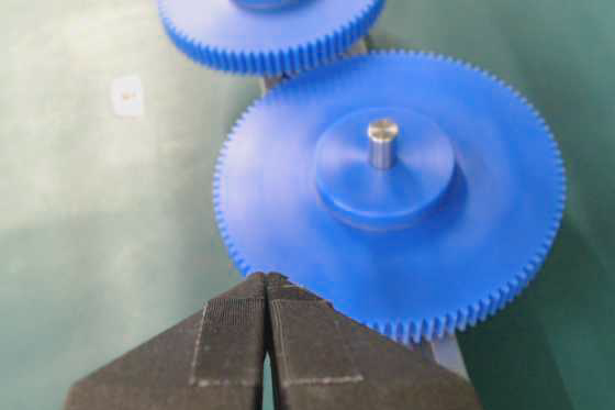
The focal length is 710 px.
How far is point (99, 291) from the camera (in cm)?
36.0
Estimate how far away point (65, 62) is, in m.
0.448
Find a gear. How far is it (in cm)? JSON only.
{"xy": [421, 246], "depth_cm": 28.8}
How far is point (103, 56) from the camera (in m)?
0.446
